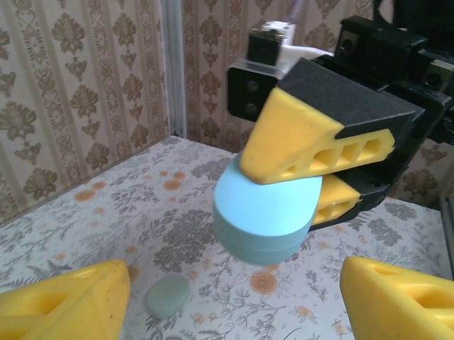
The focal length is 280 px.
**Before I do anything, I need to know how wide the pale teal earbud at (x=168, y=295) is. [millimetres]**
Around 63 millimetres.

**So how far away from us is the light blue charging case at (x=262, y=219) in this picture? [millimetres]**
Around 100 millimetres.

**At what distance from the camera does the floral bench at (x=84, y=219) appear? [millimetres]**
Around 511 millimetres.

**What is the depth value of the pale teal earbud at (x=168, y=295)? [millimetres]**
Around 361 millimetres.

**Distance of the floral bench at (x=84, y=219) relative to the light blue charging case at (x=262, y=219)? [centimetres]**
Around 50.3 centimetres.

